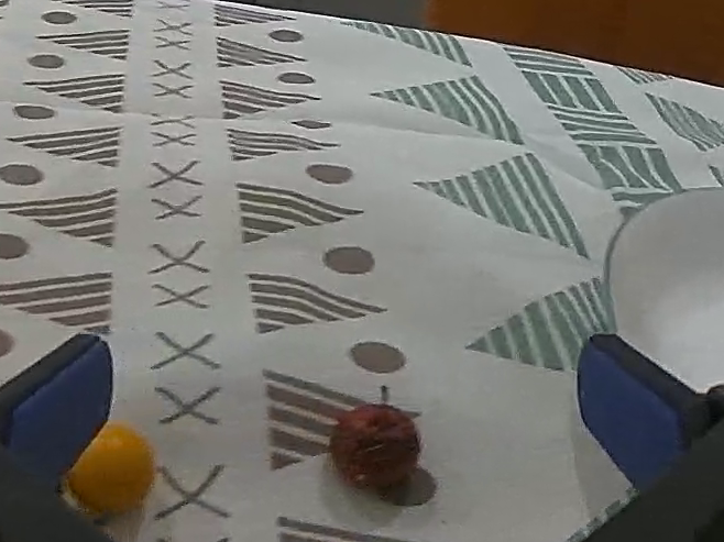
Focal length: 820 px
The small orange fruit at [111, 468] never gets reached by a sideways scan starting at the image centre if the scan goes which way, left or right?
right
To close the gap between the small orange fruit at [111, 468] and the small red fruit at [375, 446] by moving only the small orange fruit at [111, 468], which way should the arm slide it in the image, right or left?
right
